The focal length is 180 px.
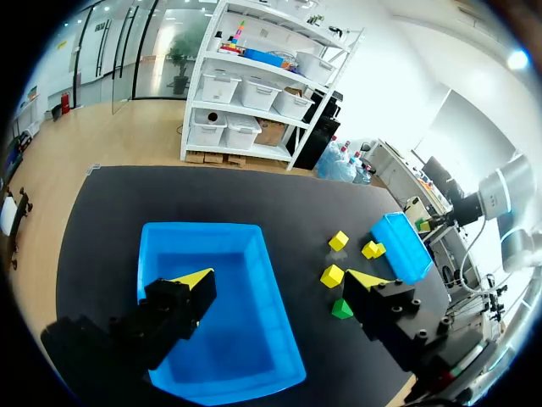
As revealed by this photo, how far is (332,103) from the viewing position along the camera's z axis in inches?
62.02

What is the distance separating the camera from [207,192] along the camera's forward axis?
354 millimetres

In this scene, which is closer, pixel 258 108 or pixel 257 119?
pixel 258 108

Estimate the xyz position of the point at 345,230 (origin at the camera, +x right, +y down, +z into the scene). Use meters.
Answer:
(0.177, 0.062, 0.454)

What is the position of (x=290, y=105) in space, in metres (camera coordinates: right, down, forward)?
(0.093, -0.869, 1.351)

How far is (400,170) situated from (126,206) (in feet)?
11.071

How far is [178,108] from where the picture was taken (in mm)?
2039

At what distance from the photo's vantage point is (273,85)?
126.5 cm

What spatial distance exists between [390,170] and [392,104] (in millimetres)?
1177

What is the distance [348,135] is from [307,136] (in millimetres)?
1063

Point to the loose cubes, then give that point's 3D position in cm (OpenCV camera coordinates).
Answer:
(332, 274), at (9.9, 12.5, 30.5)

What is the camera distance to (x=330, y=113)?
64.50 inches

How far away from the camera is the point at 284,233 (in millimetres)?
366

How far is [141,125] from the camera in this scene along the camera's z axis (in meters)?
1.492

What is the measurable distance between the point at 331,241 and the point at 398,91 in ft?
9.551

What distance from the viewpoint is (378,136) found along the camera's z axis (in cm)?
245.5

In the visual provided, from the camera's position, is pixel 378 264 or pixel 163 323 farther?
pixel 378 264

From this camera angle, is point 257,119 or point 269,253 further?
point 257,119
